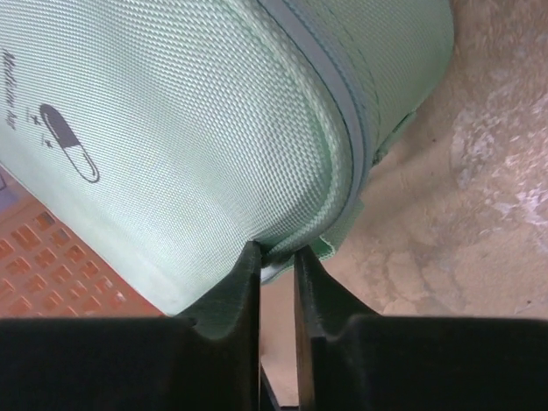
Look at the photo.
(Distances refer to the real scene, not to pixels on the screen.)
The distance from point (486, 19) to point (456, 89) is 2.8 cm.
The camera sees point (103, 143) at a depth of 15.5 cm.
In camera coordinates, point (274, 173) has a depth of 11.5 cm.
